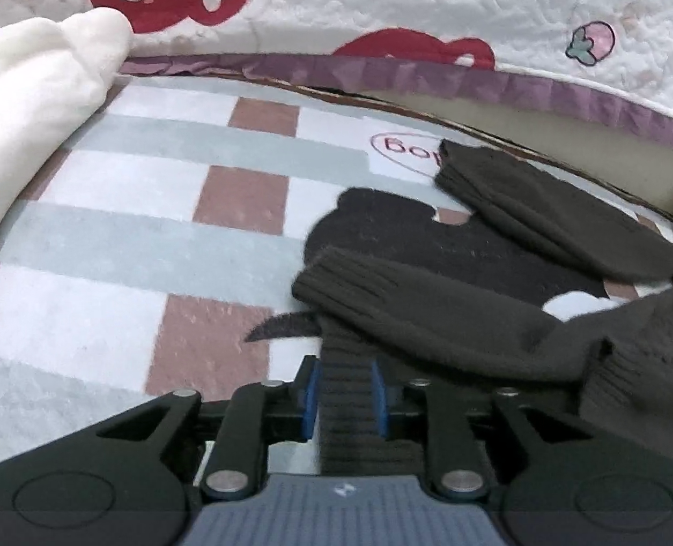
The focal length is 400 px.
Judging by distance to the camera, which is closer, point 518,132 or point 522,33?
point 522,33

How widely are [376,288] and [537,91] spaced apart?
37.1cm

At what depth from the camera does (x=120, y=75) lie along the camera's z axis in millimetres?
380

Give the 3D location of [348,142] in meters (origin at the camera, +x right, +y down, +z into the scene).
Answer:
(0.012, -0.128, 0.384)

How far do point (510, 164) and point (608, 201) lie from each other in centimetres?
23.1

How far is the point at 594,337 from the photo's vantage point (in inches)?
9.73

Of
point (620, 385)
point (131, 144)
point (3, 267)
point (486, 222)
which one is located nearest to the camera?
point (3, 267)

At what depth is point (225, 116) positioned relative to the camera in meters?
0.37

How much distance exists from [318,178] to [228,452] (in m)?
0.29

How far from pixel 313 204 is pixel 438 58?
0.25 metres

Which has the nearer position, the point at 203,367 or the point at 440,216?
the point at 203,367

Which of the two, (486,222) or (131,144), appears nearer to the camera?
(131,144)

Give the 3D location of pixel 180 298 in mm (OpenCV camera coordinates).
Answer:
(-95, 15, 235)

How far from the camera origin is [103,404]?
0.597ft

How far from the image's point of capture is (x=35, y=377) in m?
0.18

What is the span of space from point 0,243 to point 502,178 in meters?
0.45

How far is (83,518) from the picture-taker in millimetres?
46

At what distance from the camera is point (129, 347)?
207 millimetres

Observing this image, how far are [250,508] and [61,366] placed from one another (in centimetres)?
19.3

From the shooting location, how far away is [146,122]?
0.33m

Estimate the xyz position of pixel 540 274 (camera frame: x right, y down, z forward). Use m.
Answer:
(0.186, 0.001, 0.339)

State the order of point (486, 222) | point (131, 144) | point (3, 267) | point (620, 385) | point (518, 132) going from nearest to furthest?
point (3, 267), point (620, 385), point (131, 144), point (486, 222), point (518, 132)

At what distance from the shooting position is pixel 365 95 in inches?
17.70
